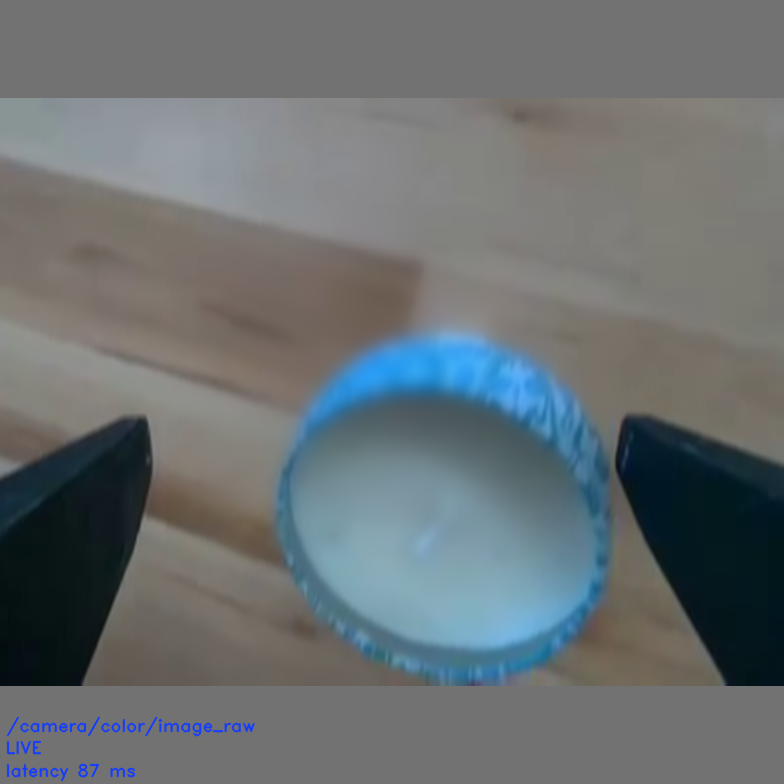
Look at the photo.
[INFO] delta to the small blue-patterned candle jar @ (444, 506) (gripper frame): Right 0.8 cm, down 1.1 cm, back 0.4 cm.
